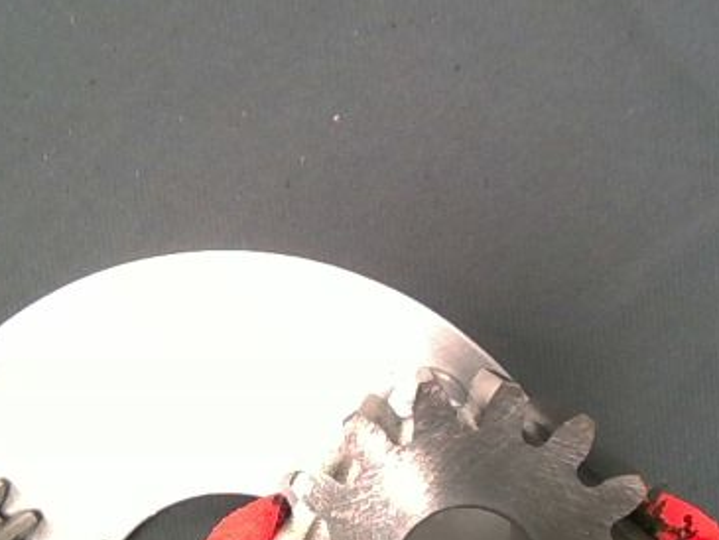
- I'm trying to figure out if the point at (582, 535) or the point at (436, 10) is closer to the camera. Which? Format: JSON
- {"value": "point at (582, 535)"}
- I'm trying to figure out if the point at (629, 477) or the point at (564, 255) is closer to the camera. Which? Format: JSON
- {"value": "point at (629, 477)"}
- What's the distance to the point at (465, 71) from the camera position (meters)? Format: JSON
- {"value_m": 0.145}
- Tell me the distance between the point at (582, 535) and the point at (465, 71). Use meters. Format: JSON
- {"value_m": 0.096}
